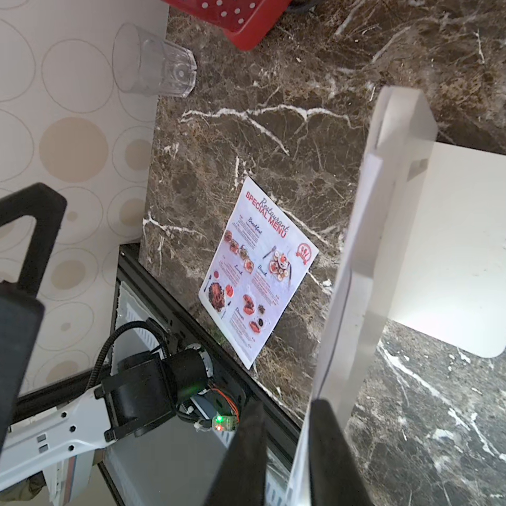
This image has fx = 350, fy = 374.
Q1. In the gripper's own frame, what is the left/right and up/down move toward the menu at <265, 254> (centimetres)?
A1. Go 2.9 cm left and 14.6 cm down.

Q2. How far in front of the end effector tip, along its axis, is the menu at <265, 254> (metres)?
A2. 0.318 m.

